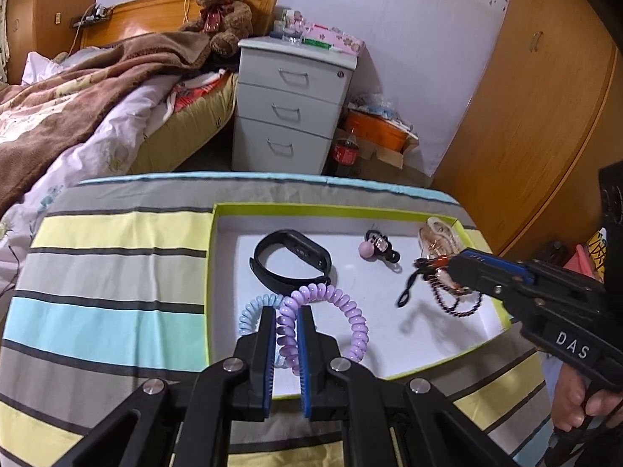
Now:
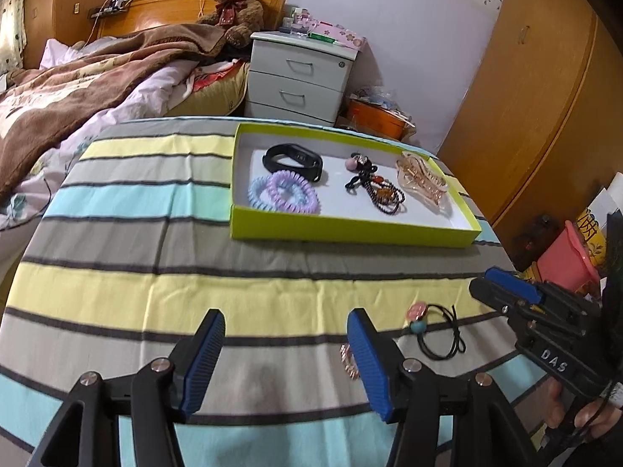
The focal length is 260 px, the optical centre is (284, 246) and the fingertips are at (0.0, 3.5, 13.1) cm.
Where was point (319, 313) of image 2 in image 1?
out of view
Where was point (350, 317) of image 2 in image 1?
out of view
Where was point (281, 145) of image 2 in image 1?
[275, 233]
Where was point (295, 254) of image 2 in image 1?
[297, 416]
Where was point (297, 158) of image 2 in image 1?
[297, 251]
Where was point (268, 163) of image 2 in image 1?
[257, 269]
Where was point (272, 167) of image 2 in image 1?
[263, 276]
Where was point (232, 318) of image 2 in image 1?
out of view
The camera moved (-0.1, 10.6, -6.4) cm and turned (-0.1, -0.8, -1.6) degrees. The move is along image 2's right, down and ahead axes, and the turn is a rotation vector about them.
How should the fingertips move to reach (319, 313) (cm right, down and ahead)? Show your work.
Match in image 1: out of view, so can't triangulate
Depth by eye ≈ 18.2 cm
Right of the camera = (x - centre x) · depth / focal length = (319 - 284) · 18.2 / 260 = 2.5 cm
Down from the camera = (y - centre y) · depth / focal length = (313 - 246) · 18.2 / 260 = 4.7 cm
Offset = (right, down, depth) - fingertips = (2.5, 4.7, 18.2) - (0.0, 3.5, 13.1) = (2.5, 1.2, 5.1) cm
If I closed now, would that point be between the fingertips? no
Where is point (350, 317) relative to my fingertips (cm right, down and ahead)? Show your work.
Match in image 1: out of view, so can't triangulate
Depth by eye ≈ 11.6 cm
Right of the camera ≈ 3.1 cm
Down from the camera ≈ 3.3 cm
Offset = (right, down, depth) - fingertips = (3.1, 3.3, 11.6) - (0.0, 3.5, 13.1) = (3.1, -0.2, -1.5) cm
If I closed now, would that point be between the fingertips? maybe
